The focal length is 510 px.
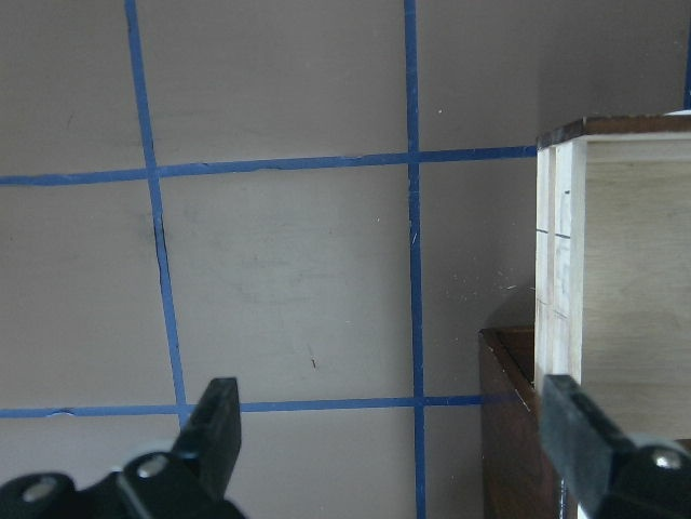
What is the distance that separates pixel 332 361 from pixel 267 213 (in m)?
0.16

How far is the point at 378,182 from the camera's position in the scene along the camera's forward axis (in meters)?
0.46

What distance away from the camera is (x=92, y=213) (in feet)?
1.54

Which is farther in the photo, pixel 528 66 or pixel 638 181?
pixel 528 66

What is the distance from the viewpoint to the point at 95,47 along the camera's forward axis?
17.32 inches

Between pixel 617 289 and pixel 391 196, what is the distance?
20.0 cm

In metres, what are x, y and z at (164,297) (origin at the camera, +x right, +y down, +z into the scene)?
(-0.182, 0.038, 0.485)

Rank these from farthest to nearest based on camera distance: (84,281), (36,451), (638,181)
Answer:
1. (36,451)
2. (84,281)
3. (638,181)

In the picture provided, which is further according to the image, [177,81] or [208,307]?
[208,307]

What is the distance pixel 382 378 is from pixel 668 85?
365mm

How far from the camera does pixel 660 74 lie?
1.411ft

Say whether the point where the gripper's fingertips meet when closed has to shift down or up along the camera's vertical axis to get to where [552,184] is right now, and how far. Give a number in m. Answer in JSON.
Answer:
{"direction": "up", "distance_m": 0.085}

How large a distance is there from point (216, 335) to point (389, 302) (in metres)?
0.17

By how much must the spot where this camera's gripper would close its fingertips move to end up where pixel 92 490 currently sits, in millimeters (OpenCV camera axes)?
(-64, 8, -59)

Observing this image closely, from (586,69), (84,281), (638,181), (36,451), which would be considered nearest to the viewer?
(638,181)

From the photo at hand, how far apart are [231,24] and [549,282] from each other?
334mm

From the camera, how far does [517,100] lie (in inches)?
17.25

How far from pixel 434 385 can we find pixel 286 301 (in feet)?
0.54

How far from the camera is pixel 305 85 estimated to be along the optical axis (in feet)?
1.45

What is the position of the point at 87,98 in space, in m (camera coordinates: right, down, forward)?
(-0.238, -0.142, 0.449)

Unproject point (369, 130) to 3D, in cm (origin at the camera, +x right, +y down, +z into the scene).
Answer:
(1.4, -11.3, 44.7)

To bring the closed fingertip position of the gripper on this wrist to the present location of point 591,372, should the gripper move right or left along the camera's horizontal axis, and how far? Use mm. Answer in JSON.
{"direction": "right", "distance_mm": 154}

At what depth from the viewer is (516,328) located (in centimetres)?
47.1

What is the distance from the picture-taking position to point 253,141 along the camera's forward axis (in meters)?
0.45

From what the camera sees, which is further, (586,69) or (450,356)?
(450,356)

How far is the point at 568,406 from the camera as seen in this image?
0.402ft

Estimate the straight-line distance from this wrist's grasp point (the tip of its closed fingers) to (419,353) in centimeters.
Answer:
33.6
